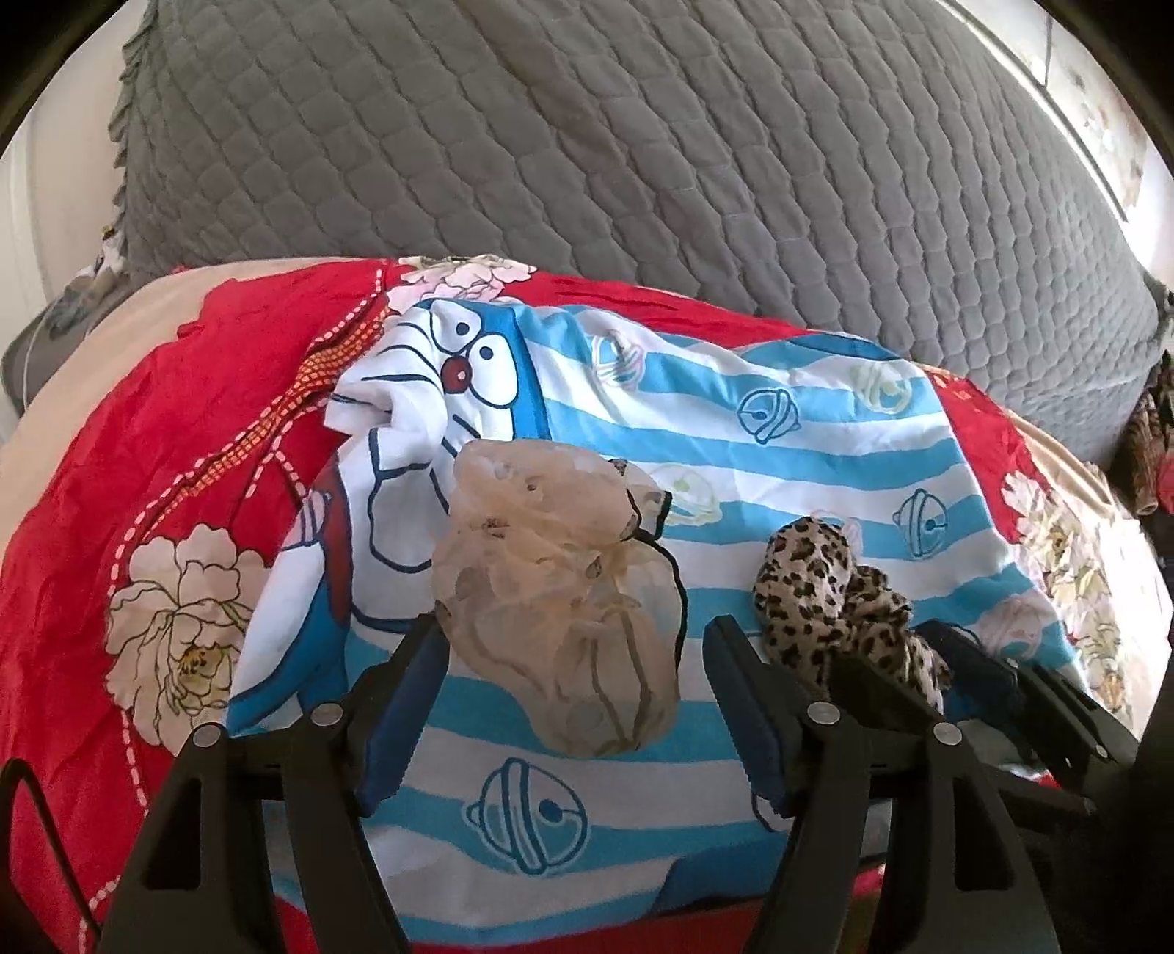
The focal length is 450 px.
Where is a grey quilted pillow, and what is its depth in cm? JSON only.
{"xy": [587, 147], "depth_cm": 31.2}
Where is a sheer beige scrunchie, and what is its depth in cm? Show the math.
Location: (566, 587)
Opposite edges: (436, 599), (684, 599)
Size in the image = 684 - 436 = 248 px
True size ≈ 6.3 cm
Depth = focal length × true size / size in the image = 450 × 6.3 / 248 = 11.4 cm
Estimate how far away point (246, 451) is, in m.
0.170
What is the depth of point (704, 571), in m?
0.178
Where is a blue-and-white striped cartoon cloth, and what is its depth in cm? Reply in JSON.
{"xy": [770, 439], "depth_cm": 22.4}
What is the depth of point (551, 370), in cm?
20.8
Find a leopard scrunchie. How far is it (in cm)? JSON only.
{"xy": [844, 594], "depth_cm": 15.1}
